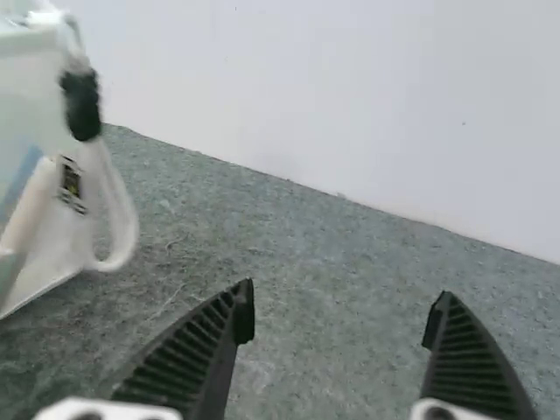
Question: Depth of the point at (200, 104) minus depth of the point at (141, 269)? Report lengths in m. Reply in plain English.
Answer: by 0.132 m

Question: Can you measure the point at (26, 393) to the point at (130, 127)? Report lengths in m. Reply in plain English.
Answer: They're about 0.356 m apart.

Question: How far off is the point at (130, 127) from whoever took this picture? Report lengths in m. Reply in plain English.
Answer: Depth: 0.520 m.

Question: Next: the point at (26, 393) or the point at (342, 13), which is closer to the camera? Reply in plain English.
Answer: I'd say the point at (26, 393).

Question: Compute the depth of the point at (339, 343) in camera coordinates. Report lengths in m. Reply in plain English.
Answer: 0.307 m, roughly.

